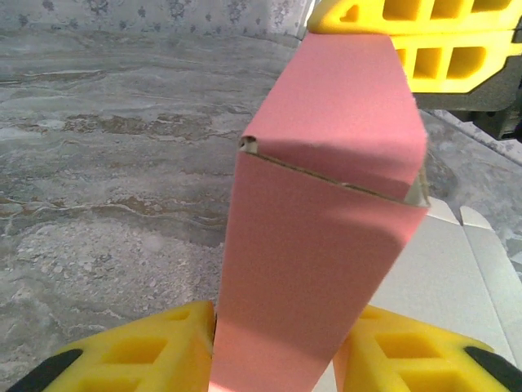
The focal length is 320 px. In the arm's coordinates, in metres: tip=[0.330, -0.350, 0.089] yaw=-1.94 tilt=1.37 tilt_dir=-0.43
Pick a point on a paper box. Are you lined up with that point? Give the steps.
Paper box: at (326, 245)
Where the gripper would land, going straight down: (269, 317)
Offset right in the image ≈ -0.004 m
Offset up in the image ≈ -0.014 m (measured parallel to the ground, though from here the point appears above the landing spot)
Image right, in the arm's axes = (cos(yaw), sin(yaw)) = (cos(-1.94), sin(-1.94)) = (-0.361, -0.933)
Image up, in the arm's axes = (-sin(yaw), cos(yaw)) = (0.933, -0.361)
Move = offset right × image right + offset up × image up = -0.004 × (-0.361, -0.933) + (-0.014) × (0.933, -0.361) = (-0.012, 0.009) m
New position = tip + move = (0.330, -0.350) + (-0.012, 0.009) = (0.318, -0.341) m
Distance to move = √((-0.012)² + 0.009²) = 0.015 m
Lined up (within 0.02 m)? 0.015 < 0.02, so yes
